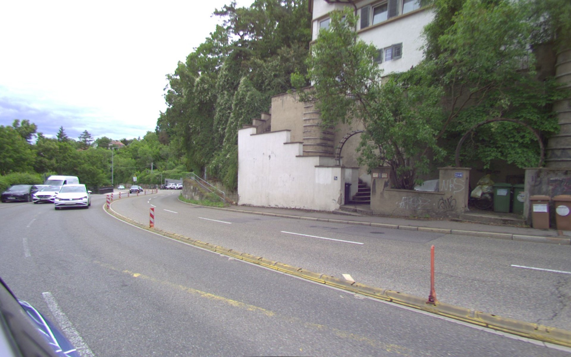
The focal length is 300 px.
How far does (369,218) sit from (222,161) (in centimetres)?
1575

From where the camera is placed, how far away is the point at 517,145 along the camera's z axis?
998 cm

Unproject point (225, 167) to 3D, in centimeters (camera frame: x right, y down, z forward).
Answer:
(-444, -81, 2391)

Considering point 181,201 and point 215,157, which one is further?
point 181,201

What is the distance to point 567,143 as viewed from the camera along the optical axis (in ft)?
31.8

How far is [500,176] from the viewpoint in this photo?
1161cm

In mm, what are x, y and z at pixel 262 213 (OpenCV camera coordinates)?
(-969, 1818, 15478)

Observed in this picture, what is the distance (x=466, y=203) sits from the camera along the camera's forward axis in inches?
397

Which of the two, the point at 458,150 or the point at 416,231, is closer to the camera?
the point at 416,231

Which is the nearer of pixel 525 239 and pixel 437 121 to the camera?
pixel 525 239

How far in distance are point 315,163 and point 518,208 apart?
822 cm

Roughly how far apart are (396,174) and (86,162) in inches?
2921

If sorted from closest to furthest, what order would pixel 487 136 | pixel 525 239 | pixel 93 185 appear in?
pixel 525 239 → pixel 487 136 → pixel 93 185

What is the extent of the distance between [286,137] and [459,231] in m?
10.1

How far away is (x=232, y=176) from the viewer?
2098cm

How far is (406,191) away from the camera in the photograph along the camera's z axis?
11444 millimetres

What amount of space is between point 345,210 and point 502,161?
653cm

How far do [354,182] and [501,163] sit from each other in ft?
19.7

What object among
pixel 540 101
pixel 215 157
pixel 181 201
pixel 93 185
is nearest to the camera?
pixel 540 101

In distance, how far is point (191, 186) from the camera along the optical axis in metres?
28.2

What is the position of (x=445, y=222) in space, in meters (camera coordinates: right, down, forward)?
(5.39, 1.43, 9.75)

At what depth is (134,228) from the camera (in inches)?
404

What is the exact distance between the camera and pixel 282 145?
1700cm
